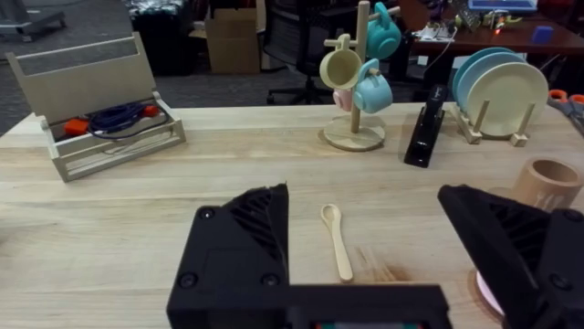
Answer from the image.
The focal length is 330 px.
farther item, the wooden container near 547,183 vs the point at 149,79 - The point at 149,79
